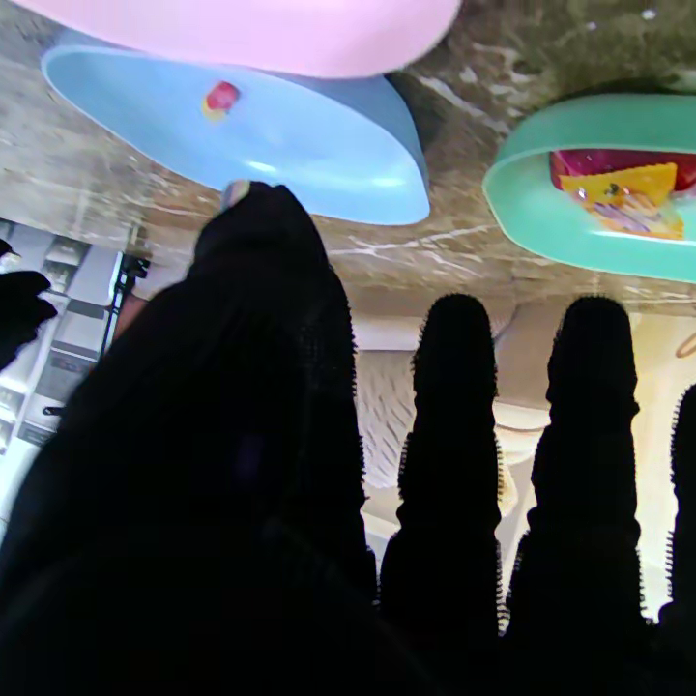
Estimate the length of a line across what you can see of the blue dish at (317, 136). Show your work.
True span ≈ 13.2 cm
Opposite edges: (75, 105), (423, 157)
Apparent span = √((423 − 75)² + (157 − 105)²) = 352 px
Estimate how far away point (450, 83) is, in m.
0.170
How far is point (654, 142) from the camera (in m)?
0.138
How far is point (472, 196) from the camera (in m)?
0.269
